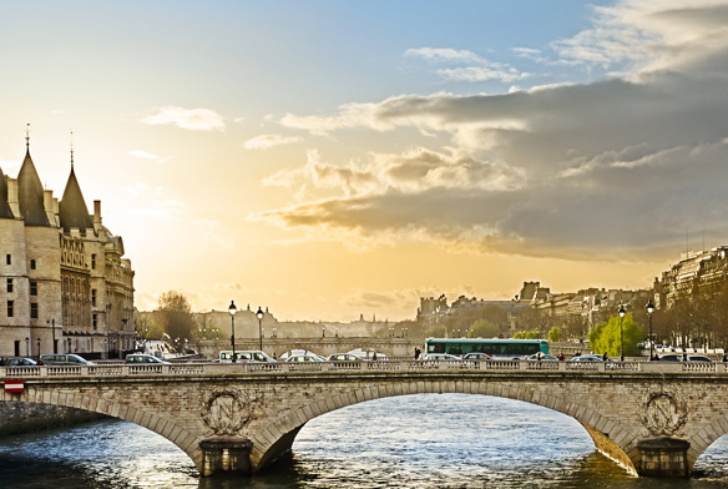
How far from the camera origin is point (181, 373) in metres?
61.2

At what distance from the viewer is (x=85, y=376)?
62446 mm

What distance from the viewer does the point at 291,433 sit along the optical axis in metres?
65.5

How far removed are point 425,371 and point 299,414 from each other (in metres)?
6.54

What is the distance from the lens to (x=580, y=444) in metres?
76.9

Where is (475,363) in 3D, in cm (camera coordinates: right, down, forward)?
(567, 603, 6187)

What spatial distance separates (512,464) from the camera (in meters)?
66.6

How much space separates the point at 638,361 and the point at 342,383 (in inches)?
604

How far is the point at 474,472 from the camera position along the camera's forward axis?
63.6 m

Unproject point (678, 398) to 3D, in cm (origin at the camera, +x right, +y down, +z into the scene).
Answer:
(1533, 752, 5886)

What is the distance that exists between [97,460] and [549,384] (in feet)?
94.2

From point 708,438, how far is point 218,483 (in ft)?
78.1

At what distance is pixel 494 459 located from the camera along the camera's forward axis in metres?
69.0

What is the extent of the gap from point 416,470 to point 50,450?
27.5 metres

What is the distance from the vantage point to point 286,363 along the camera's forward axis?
206 feet

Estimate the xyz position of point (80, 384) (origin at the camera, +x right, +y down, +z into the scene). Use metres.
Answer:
(-14.00, 6.95, 62.32)

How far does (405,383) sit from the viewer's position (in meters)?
59.7

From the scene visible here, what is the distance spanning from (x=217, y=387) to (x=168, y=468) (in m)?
9.63
